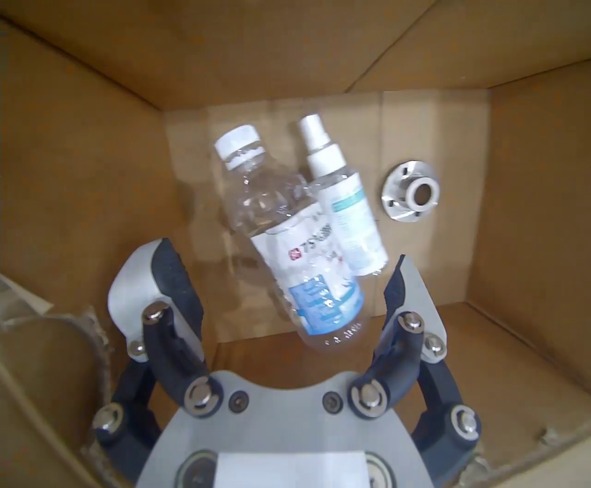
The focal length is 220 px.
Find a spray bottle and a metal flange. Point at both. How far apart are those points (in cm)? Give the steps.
Spray bottle: pixel (345, 203), depth ≈ 17.3 cm
Metal flange: pixel (411, 191), depth ≈ 18.8 cm
Gap in the image plane ≈ 6.3 cm
Depth gap = 18.8 - 17.3 = 1.5 cm
Straight-line distance = √(gap in the image plane² + depth gap²) = √(6.3² + 1.5²) = 6.5 cm
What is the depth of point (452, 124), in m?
0.19
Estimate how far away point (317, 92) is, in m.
0.17
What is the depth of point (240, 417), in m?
0.05
